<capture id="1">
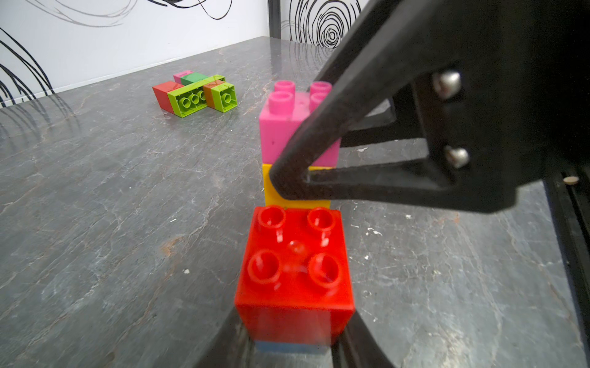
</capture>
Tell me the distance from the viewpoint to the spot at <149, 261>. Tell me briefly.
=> It's about 16.3 centimeters away.
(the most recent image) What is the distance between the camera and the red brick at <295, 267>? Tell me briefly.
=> It's roughly 6.5 centimeters from the lens.
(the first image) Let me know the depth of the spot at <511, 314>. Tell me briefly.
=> The spot at <511, 314> sits about 14.0 centimeters away.
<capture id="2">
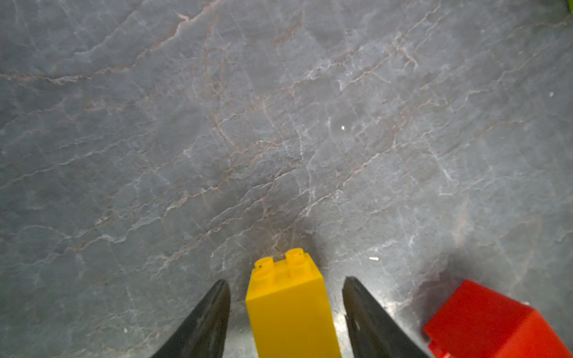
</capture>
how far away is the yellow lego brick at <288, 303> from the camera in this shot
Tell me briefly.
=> Roughly 7.9 centimeters.
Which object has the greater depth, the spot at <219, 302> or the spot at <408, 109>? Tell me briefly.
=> The spot at <408, 109>, I'd say.
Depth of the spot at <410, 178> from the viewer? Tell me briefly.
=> 11.8 centimeters or so.
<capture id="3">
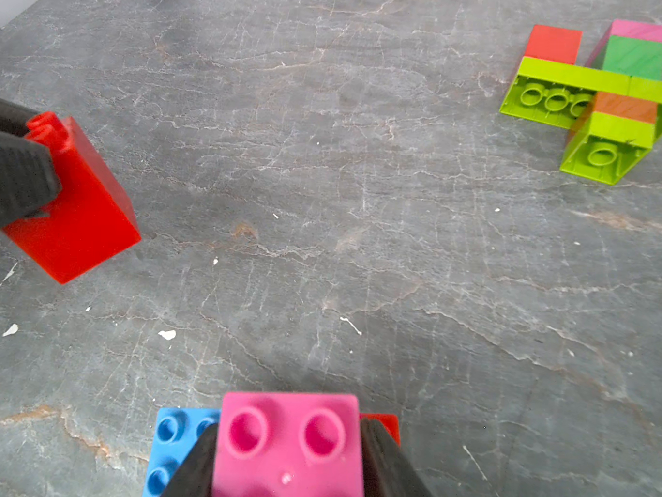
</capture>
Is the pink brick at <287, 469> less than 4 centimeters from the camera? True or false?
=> False.
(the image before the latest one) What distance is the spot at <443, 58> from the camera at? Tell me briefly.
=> Roughly 12.2 centimeters.
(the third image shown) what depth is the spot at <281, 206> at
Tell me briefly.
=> Its depth is about 24.0 centimeters.
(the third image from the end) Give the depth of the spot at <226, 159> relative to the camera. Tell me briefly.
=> 25.1 centimeters from the camera.
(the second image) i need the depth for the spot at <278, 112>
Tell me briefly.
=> Close to 11.4 centimeters.
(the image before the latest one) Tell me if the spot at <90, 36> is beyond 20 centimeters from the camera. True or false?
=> False.
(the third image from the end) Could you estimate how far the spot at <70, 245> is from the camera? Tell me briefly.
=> It's roughly 17.0 centimeters from the lens.
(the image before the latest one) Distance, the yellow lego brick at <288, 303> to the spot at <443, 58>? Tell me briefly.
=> Best guess: 15.6 centimeters.
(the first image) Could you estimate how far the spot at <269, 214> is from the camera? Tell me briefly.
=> Roughly 7.5 centimeters from the viewpoint.
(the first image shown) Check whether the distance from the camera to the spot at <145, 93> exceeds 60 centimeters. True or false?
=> False.
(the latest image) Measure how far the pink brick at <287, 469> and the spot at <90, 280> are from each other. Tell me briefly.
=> About 22.4 centimeters, straight-line.
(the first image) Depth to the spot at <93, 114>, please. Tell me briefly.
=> 32.0 centimeters from the camera.
